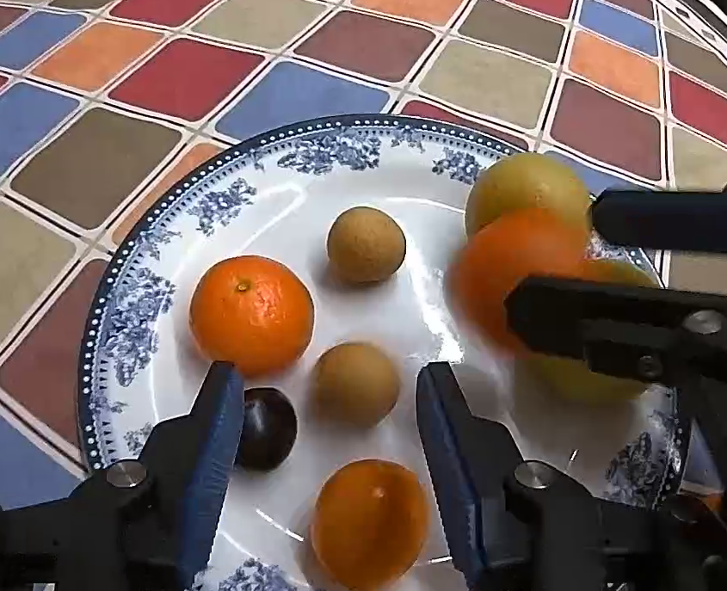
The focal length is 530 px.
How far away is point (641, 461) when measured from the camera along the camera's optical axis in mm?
157

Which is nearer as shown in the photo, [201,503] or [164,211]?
[201,503]

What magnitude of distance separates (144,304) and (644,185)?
0.241 meters

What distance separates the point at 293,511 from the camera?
151mm

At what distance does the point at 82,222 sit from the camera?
0.675 ft

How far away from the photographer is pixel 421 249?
207 mm

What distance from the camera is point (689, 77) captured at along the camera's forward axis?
1.029ft

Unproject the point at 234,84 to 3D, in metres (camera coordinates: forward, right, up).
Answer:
(0.260, -0.068, 0.112)

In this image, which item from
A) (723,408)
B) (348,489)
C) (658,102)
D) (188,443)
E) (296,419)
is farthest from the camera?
(658,102)

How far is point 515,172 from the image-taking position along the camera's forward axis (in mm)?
174

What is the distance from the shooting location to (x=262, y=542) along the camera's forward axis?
0.142m

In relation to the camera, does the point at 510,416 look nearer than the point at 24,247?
Yes

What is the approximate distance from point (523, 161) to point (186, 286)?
0.129 metres

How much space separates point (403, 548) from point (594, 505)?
7.0 cm

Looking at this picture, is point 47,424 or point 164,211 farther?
point 164,211

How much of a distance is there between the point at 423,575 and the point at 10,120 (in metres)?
0.298

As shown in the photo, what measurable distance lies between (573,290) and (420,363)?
7.6 centimetres

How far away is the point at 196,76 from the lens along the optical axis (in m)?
0.262

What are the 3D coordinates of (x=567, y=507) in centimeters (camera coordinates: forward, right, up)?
(7.4, 3.2, -3.3)

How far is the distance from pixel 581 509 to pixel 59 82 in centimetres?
32.4

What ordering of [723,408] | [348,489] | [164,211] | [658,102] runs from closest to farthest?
[723,408], [348,489], [164,211], [658,102]

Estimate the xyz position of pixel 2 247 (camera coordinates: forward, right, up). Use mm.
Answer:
(195, -160, 18)

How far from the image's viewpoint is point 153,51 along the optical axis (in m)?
0.275
